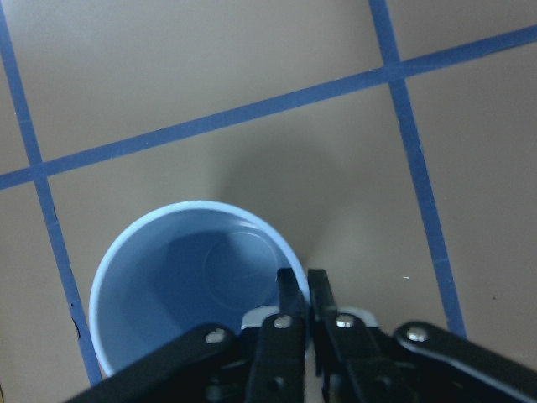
Where is the cup at pixel (198, 262) left-right relative to the gripper fingers, and how far? Give it in centimeters. A rough figure will do. Answer in JSON. Count right as positive. -> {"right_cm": -6}
How far must I push the gripper forward so the fingertips line up with the cup at pixel (198, 262)? Give it in centimeters. A rough figure will do. Answer in JSON. -> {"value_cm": 6}
